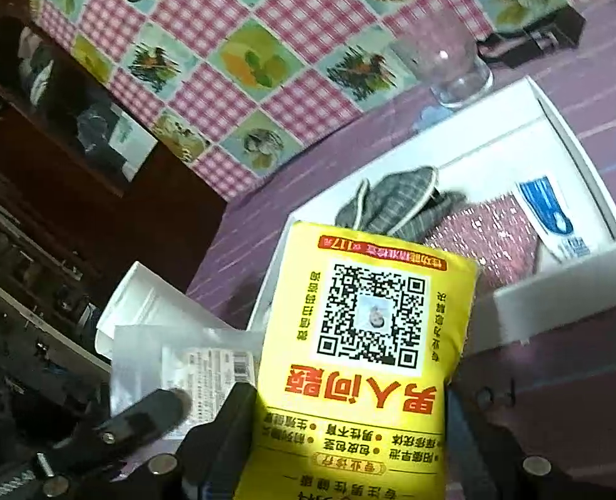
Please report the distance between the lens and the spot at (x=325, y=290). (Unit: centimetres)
approx. 12.3 centimetres
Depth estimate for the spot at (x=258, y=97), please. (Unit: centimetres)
approx. 60.3 centimetres
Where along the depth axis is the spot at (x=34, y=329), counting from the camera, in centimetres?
approx. 178.3 centimetres
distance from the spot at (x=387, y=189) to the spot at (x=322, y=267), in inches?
approx. 5.7 inches
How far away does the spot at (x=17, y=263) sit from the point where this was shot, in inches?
approx. 84.0 inches
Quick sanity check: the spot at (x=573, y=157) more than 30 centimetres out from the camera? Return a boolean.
false
